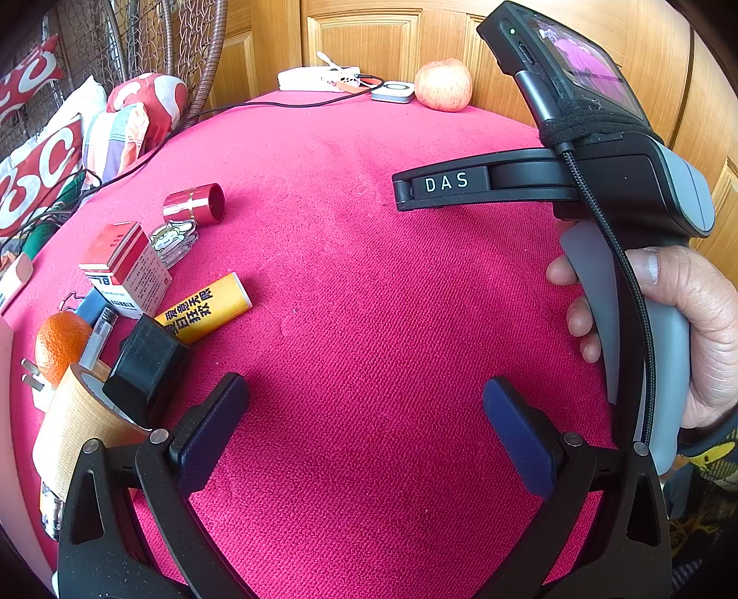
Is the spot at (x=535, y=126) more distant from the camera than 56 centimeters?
No
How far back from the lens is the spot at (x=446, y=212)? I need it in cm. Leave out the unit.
18.3
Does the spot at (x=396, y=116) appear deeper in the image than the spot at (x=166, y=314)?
Yes
